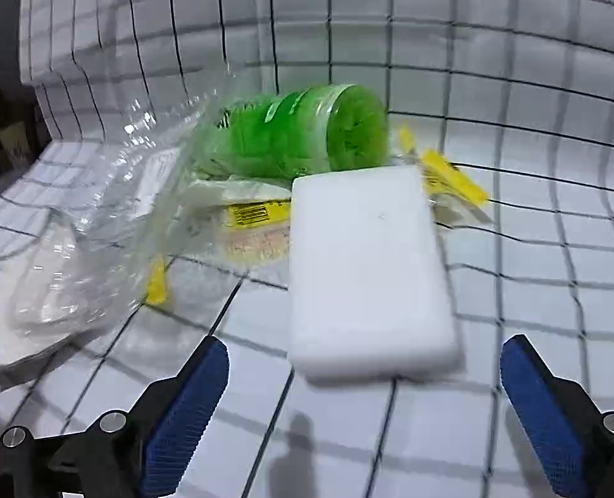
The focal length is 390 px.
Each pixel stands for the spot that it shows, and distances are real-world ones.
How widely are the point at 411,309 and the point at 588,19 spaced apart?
0.813ft

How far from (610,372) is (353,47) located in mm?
277

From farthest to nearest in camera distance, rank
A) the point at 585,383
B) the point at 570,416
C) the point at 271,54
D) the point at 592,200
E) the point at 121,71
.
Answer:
the point at 121,71, the point at 271,54, the point at 592,200, the point at 585,383, the point at 570,416

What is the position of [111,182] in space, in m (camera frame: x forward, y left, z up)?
(0.333, 0.187, 0.060)

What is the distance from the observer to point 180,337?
190 millimetres

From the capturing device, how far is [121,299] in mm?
209

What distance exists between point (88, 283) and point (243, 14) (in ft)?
0.764

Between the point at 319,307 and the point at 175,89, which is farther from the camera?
the point at 175,89

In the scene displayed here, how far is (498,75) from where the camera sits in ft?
0.799

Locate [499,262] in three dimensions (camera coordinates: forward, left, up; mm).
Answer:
(207, -111, -8)

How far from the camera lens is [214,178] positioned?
0.984 ft

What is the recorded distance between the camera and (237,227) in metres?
0.246

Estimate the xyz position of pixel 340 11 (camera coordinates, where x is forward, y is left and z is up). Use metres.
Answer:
(0.255, -0.020, 0.179)

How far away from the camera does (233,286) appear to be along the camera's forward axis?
0.213 metres

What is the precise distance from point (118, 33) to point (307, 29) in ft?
0.625

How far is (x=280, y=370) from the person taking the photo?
175mm

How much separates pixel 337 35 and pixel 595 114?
21.1 centimetres

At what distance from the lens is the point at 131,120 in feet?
1.212

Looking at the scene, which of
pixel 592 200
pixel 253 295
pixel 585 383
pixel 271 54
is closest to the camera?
pixel 585 383

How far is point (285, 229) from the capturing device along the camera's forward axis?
24.2cm

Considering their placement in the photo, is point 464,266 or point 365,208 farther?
point 464,266

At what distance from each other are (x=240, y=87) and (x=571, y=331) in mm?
309

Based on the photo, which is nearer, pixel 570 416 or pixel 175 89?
pixel 570 416
